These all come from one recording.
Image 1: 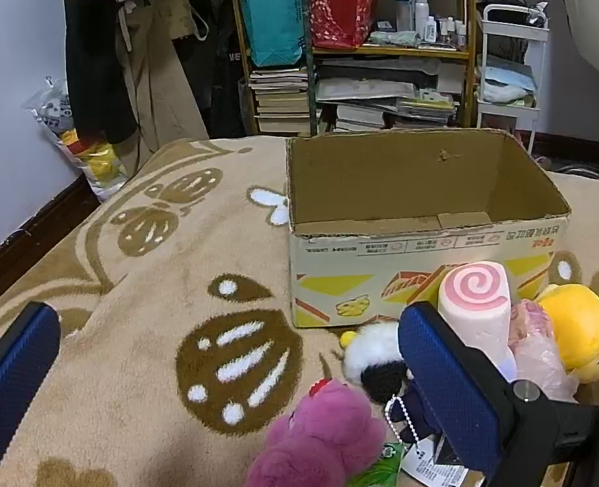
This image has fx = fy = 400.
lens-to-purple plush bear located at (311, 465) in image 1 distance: 20.3 centimeters
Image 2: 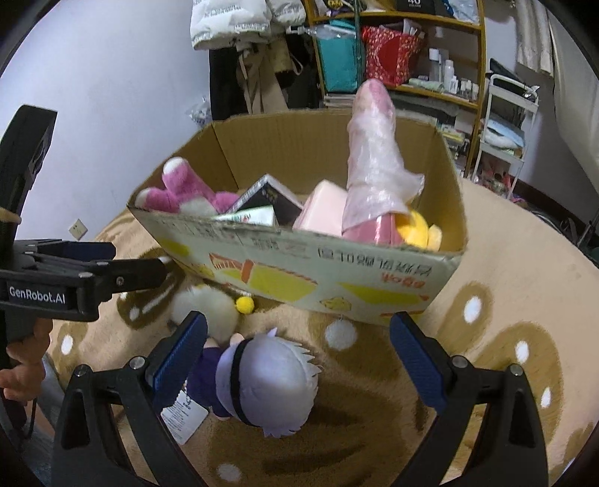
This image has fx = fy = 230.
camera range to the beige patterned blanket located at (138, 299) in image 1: 37.8 centimeters
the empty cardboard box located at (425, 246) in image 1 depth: 28.6 centimeters
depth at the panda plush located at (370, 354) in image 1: 29.4 centimeters
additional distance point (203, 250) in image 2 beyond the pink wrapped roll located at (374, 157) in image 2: 4.3 centimeters
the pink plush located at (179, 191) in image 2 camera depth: 17.0 centimeters
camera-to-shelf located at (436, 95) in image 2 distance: 59.7 centimeters
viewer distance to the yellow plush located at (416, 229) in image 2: 13.0 centimeters
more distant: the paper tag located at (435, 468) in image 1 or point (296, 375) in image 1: point (296, 375) in image 1
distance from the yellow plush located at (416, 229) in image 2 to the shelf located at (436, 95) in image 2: 84.7 centimeters
